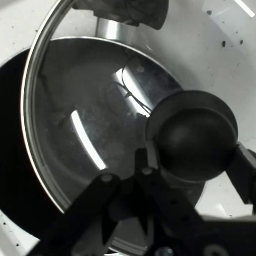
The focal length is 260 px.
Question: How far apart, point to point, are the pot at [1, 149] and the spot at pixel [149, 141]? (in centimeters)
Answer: 24.8 centimeters

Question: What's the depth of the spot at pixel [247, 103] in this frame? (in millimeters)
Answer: 340 millimeters

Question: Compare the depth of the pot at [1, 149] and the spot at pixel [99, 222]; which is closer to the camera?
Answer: the spot at pixel [99, 222]

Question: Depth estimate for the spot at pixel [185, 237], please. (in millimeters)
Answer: 77 millimeters

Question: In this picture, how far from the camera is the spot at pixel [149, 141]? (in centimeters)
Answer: 16.3 centimeters

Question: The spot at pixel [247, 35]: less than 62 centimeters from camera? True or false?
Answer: true

